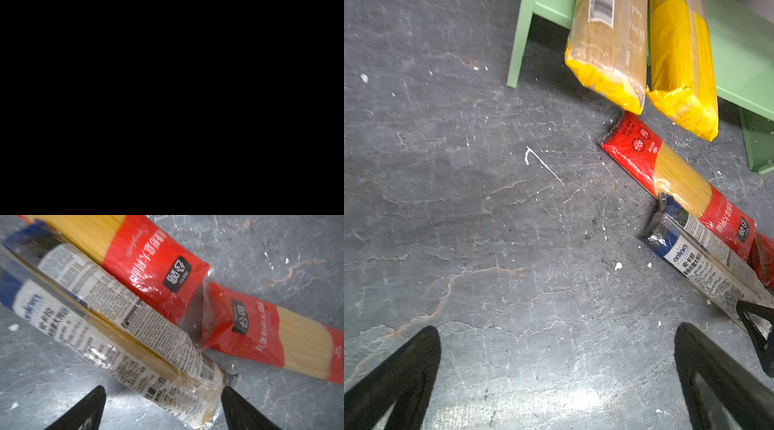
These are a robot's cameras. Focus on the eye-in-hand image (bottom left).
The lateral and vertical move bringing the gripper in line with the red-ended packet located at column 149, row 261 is 1.5 centimeters left and 8.4 centimeters up.
